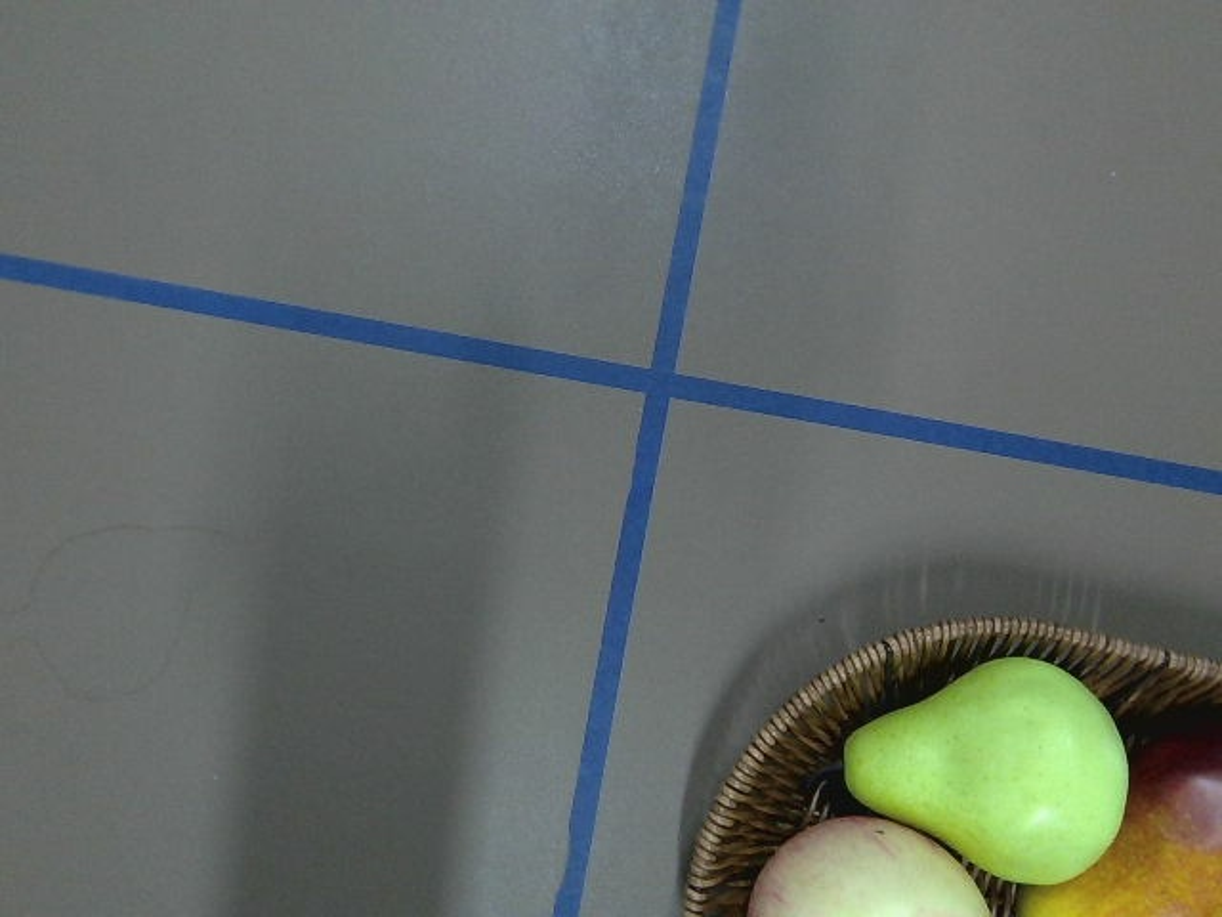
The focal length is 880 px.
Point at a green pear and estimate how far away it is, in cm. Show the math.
Pixel: (1007, 765)
Edge pixels: (951, 846), (1048, 663)
Size in pixels = √((1048 − 951)² + (846 − 663)²) = 207 px
Actual size ≈ 7.1 cm
Depth = focal length × actual size ÷ size in pixels = 880 × 7.1 ÷ 207 = 30.2 cm
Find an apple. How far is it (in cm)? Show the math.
Pixel: (846, 868)
Edge pixels: (764, 866), (961, 866)
Size in pixels = 961 − 764 = 197 px
Actual size ≈ 6.6 cm
Depth = focal length × actual size ÷ size in pixels = 880 × 6.6 ÷ 197 = 29.5 cm
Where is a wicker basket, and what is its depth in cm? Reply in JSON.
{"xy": [783, 788], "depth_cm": 33.6}
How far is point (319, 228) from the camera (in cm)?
36.0
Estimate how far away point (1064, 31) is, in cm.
37.6
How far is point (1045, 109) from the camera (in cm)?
37.4
